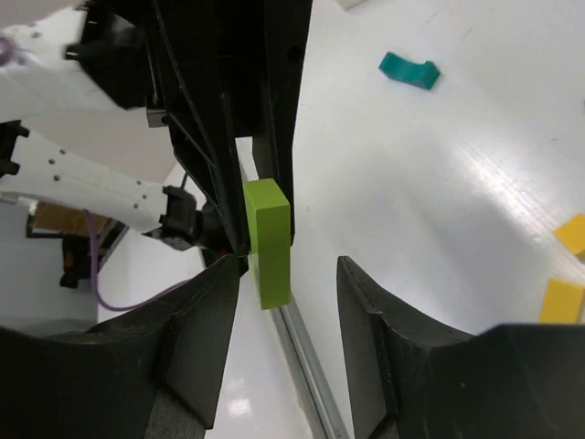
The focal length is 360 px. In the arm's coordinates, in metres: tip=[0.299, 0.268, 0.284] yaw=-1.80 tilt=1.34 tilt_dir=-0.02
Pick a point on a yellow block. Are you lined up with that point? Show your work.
Yellow block: at (563, 296)
Spot straight below the gripper: (286, 262)
Gap right in the image ~ 0.065 m
Gap up in the image ~ 0.011 m, ignoring height (the point only appears below the landing spot because of the viewpoint)
Image right, in the arm's axes = (cos(yaw), sin(yaw)) = (cos(-1.80), sin(-1.80)) = (-0.227, -0.974)
Image up, in the arm's axes = (-sin(yaw), cos(yaw)) = (0.974, -0.227)
Move = gap right * image right + gap up * image up = 0.065 * (-0.227, -0.974) + 0.011 * (0.974, -0.227) = (-0.004, -0.066) m
New position = tip + move = (0.299, 0.268) + (-0.004, -0.066) = (0.295, 0.202) m
Distance to move = sqrt((-0.004)**2 + (-0.066)**2) = 0.066 m
Lined up (within 0.02 m)? 0.066 >= 0.02, so no
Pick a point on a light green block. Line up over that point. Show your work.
Light green block: at (267, 203)
Spot straight below the gripper: (286, 262)
Gap right in the image ~ 0.012 m, ignoring height (the point only appears left of the landing spot because of the viewpoint)
Gap up in the image ~ 0.016 m
Image right, in the arm's axes = (cos(yaw), sin(yaw)) = (cos(-1.80), sin(-1.80)) = (-0.227, -0.974)
Image up, in the arm's axes = (-sin(yaw), cos(yaw)) = (0.974, -0.227)
Move = gap right * image right + gap up * image up = 0.012 * (-0.227, -0.974) + 0.016 * (0.974, -0.227) = (0.013, -0.015) m
New position = tip + move = (0.299, 0.268) + (0.013, -0.015) = (0.312, 0.253) m
Distance to move = sqrt(0.013**2 + (-0.015)**2) = 0.01985 m
Already lined up (within 0.02 m)? 0.01985 < 0.02, so yes
